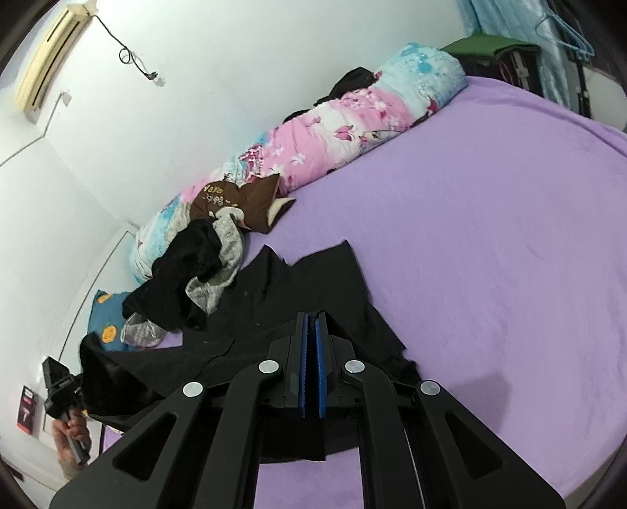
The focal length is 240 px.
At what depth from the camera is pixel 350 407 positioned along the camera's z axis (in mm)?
63

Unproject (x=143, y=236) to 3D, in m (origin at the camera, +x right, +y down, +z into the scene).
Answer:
(-0.957, -0.146, 1.163)

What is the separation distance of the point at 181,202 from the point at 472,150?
4.026 feet

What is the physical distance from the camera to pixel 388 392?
0.06m

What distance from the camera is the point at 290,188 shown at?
2.785 feet

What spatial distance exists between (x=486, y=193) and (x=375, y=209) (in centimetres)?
26.5

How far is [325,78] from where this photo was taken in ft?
3.03

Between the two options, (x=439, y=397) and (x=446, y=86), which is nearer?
(x=439, y=397)

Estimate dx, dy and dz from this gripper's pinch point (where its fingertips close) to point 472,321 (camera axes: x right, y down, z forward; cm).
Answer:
(22.8, 4.6, 14.3)

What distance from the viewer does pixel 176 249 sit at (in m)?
0.91

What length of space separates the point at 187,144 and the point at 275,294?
42.44 inches

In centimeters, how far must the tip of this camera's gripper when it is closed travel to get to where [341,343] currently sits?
3.7

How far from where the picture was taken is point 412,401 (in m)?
0.07

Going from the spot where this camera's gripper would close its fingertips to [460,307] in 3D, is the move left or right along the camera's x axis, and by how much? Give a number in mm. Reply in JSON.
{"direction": "right", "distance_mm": 221}

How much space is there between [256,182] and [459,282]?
761 mm

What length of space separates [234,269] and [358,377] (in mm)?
697

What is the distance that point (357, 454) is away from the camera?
24.0 centimetres

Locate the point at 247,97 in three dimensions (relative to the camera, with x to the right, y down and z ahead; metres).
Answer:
(-0.303, -0.814, 0.968)

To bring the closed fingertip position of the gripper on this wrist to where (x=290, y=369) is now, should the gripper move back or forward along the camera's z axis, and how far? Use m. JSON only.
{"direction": "back", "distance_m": 0.052}

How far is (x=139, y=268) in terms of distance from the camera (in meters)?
1.13

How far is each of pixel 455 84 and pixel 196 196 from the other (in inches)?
48.36

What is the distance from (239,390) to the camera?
0.06 meters

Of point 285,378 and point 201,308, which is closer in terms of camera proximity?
point 285,378

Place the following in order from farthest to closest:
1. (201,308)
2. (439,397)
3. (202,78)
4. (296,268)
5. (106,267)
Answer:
1. (106,267)
2. (202,78)
3. (201,308)
4. (296,268)
5. (439,397)

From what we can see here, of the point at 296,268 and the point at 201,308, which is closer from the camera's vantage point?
the point at 296,268

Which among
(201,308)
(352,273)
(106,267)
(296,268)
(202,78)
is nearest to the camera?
(352,273)
